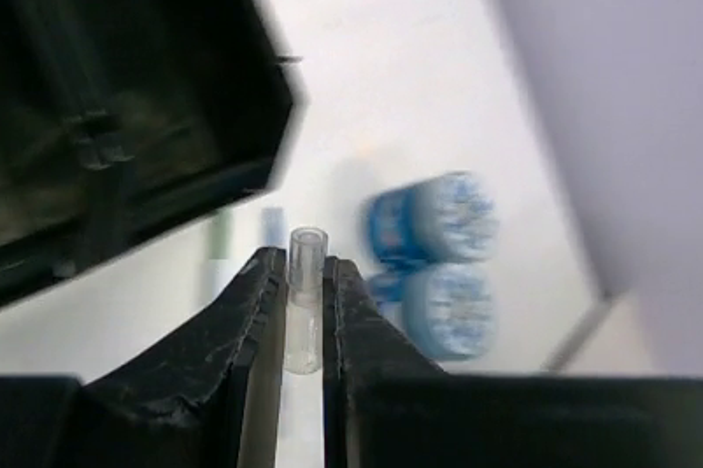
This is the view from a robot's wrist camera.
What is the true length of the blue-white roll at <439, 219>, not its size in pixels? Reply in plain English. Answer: Approximately 0.092 meters.
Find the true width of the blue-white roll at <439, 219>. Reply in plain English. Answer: My estimate is 0.054 meters.
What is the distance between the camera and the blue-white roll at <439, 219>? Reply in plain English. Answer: Looks like 0.449 meters.
